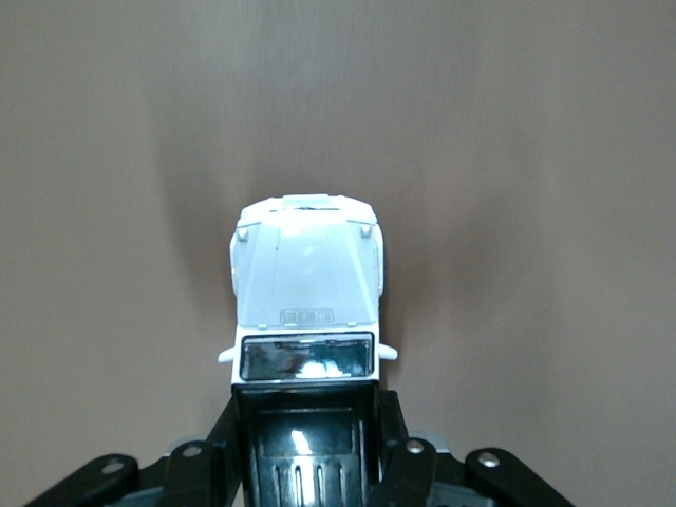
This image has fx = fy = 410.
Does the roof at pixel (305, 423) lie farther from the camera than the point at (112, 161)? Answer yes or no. no
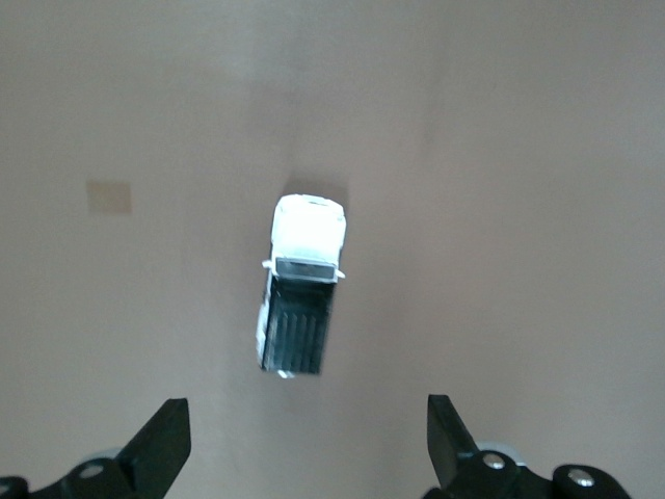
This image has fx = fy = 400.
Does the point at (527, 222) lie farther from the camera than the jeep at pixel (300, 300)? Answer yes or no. yes
